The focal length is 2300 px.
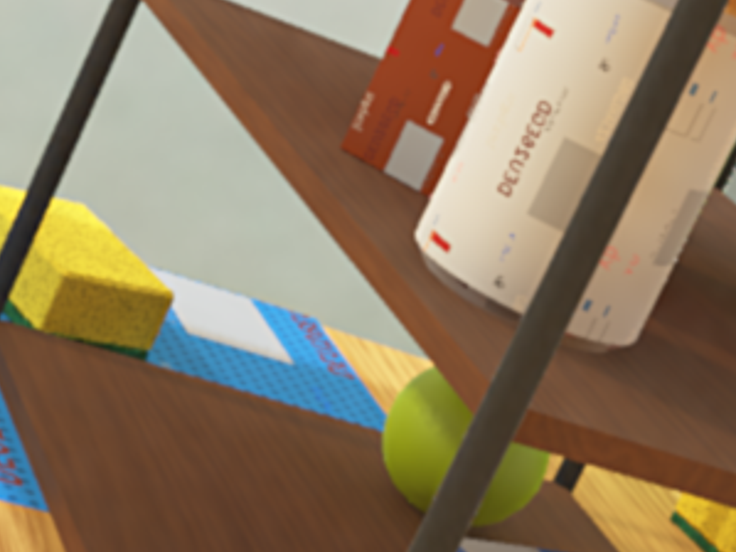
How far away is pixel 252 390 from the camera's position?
1.121 meters

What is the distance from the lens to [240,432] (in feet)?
3.373

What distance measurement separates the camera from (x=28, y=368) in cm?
98.8

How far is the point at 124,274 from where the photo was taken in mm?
1071

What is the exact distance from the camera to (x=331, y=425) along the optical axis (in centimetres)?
109.1

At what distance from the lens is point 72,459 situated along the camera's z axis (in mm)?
917

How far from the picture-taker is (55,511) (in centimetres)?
88.2

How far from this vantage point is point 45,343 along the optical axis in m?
1.025

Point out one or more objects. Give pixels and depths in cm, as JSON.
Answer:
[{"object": "jar", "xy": [577, 109], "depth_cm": 67.4}]
